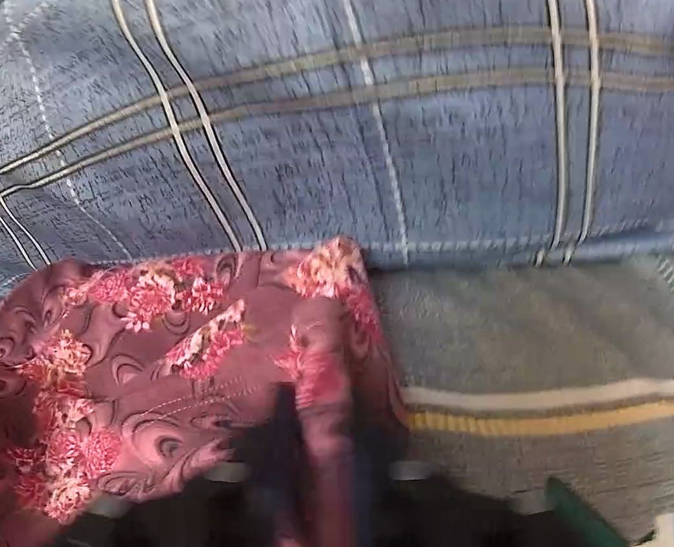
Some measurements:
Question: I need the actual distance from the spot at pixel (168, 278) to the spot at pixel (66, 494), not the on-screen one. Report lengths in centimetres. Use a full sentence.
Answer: The distance separating the spot at pixel (168, 278) and the spot at pixel (66, 494) is roughly 11.7 cm.

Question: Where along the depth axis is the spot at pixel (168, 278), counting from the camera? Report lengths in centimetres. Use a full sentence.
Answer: The spot at pixel (168, 278) appears at a camera distance of 18.7 cm.

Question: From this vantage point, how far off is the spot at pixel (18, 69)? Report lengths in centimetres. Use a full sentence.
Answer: From the viewpoint of this photo, the spot at pixel (18, 69) is 13.3 cm away.

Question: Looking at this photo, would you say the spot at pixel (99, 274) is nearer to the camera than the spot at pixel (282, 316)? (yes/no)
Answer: No

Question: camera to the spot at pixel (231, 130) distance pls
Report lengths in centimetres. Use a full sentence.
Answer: The distance between the lens and the spot at pixel (231, 130) is 15.3 cm.

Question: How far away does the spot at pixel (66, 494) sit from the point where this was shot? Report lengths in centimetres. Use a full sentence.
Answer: The spot at pixel (66, 494) appears at a camera distance of 12.4 cm.

